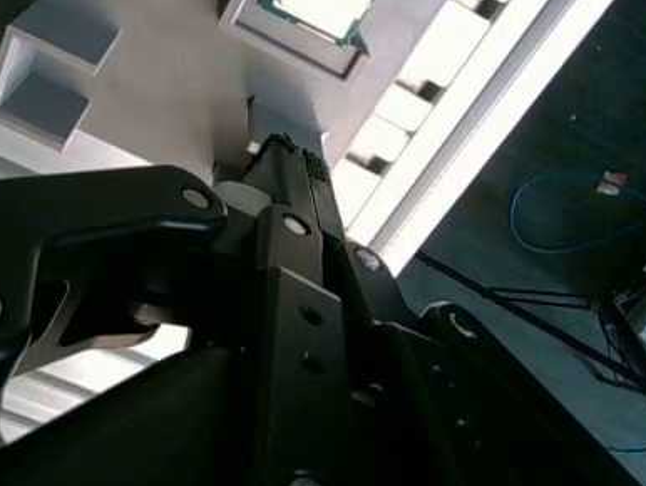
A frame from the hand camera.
**Question:** how far away is the spot at pixel (44, 153) from the spot at pixel (15, 398)
A: 24 centimeters
B: 16 centimeters
**Answer:** B: 16 centimeters

**Question:** camera to the spot at pixel (454, 233) distance pls
A: 196 centimeters
B: 137 centimeters
**Answer:** B: 137 centimeters

**Question:** The spot at pixel (384, 305) and the spot at pixel (454, 233): distance?
A: 39 centimeters
B: 86 centimeters
C: 128 centimeters
D: 58 centimeters
**Answer:** C: 128 centimeters

**Question:** Can you tell me which is farther away, the spot at pixel (255, 56) or the spot at pixel (596, 136)?
A: the spot at pixel (255, 56)
B: the spot at pixel (596, 136)
**Answer:** B: the spot at pixel (596, 136)

